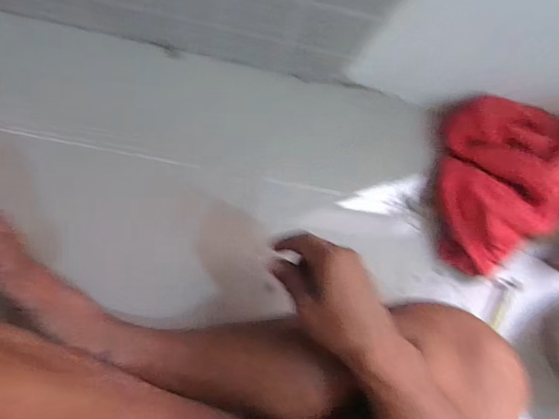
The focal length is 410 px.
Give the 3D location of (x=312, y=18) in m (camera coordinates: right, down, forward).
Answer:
(0.035, -0.203, 0.442)

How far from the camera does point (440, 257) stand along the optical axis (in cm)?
59.9

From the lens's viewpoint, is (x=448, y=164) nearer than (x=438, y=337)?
No

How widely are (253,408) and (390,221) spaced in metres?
0.318

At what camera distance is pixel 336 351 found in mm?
373

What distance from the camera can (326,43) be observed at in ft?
1.664

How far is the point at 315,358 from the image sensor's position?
1.279ft

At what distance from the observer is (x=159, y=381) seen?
45.1cm

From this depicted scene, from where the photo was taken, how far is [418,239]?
0.587m

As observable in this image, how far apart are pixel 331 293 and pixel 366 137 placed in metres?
0.331

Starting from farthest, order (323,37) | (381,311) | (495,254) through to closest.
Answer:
(495,254) > (323,37) > (381,311)

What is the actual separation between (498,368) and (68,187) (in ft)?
1.716

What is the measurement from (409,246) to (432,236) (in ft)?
0.114

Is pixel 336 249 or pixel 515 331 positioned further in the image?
pixel 515 331

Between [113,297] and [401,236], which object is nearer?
[113,297]

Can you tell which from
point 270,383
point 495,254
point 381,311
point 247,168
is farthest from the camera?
point 247,168

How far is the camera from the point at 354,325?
1.184 feet

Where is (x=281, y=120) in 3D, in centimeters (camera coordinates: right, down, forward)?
(0.4, -14.3, 66.2)

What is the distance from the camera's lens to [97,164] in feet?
1.704

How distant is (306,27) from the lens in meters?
0.458

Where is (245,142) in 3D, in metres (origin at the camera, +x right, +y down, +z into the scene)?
(-0.055, -0.107, 0.662)

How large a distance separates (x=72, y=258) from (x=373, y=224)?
1.363ft

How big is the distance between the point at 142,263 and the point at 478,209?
43.0cm
